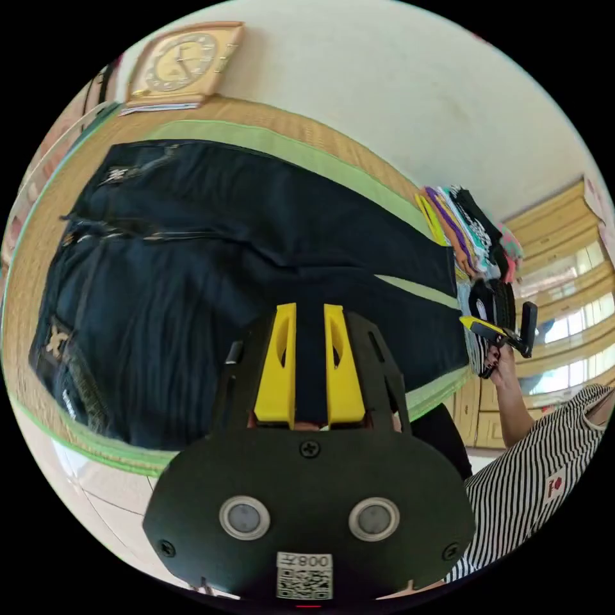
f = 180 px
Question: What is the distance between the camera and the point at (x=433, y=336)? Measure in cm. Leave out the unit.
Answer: 54.8

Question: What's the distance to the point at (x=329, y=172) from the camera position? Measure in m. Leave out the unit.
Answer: 0.514

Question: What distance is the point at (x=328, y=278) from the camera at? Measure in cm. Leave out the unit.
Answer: 37.8

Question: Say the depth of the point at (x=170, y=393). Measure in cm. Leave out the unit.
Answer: 20.4

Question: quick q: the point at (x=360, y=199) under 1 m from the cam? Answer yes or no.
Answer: yes

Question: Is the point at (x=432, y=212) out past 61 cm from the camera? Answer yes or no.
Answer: yes

